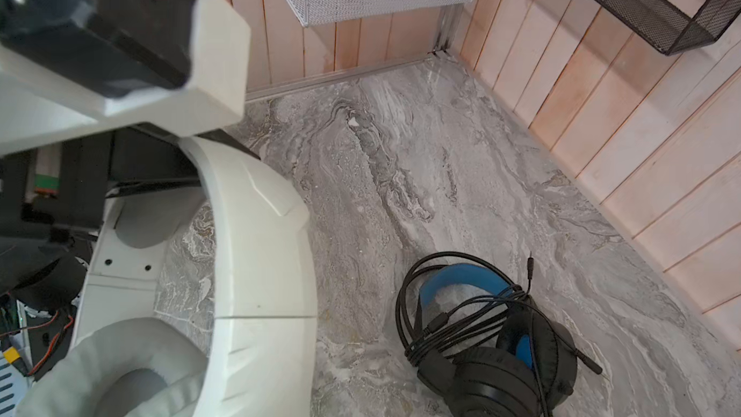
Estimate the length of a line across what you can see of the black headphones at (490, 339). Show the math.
Real size ≈ 15.5 cm
Edges: (423, 382), (539, 309)
Size in the image = √((539 − 423)² + (382 − 309)²) = 137 px
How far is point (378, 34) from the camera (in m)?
0.756
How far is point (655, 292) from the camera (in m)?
0.556
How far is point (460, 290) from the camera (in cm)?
50.5
